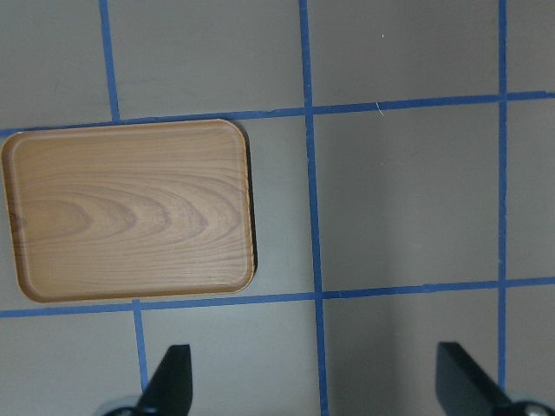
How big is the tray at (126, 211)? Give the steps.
Physical span ≈ 31.0 cm
Edge pixels: (10, 218), (250, 204)
Span in the image = √((250 - 10)² + (218 - 204)²) = 240 px
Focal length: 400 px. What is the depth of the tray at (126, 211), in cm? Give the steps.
Depth = focal length · physical span / span in the image = 400 · 31.0 / 240 = 51.7 cm
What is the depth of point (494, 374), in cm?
54.2
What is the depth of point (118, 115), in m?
0.501
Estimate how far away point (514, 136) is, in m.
0.500
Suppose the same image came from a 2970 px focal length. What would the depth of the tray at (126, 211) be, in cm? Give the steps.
Depth = focal length · physical span / span in the image = 2970 · 31.0 / 240 = 383.6 cm
